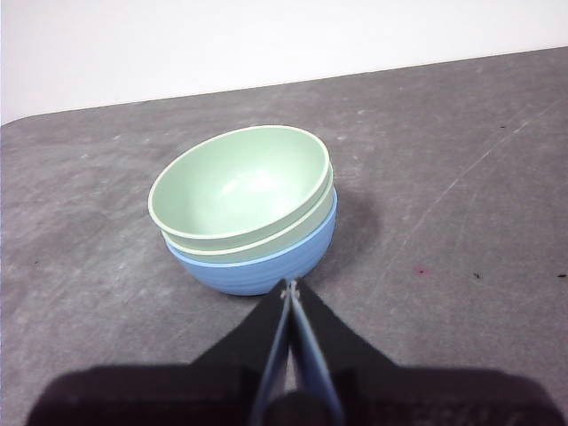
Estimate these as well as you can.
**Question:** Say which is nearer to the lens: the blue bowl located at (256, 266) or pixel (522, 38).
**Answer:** the blue bowl located at (256, 266)

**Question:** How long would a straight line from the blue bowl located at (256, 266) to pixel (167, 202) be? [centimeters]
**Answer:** 9.7 cm

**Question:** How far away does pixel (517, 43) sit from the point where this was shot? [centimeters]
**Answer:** 64.8 cm

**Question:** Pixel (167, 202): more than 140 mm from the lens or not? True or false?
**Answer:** true

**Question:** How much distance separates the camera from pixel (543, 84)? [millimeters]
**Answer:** 527 mm

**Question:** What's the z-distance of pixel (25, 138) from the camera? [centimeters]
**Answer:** 80.8 cm

